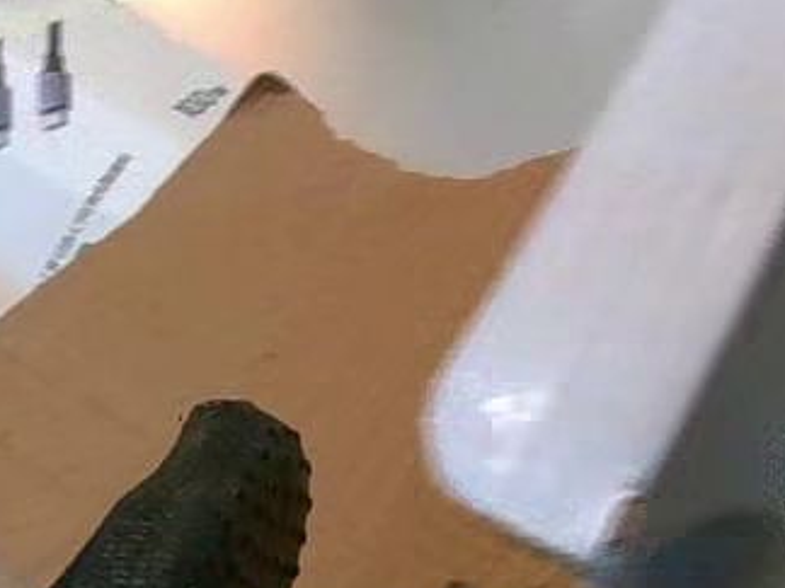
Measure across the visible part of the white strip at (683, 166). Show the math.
Actual size ≈ 2.2 cm
Endpoints: (602, 118), (781, 225)
Size in the image = √((781 − 602)² + (225 − 118)²) = 209 px
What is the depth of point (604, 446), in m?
0.089
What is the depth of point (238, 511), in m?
0.080
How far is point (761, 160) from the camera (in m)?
0.101
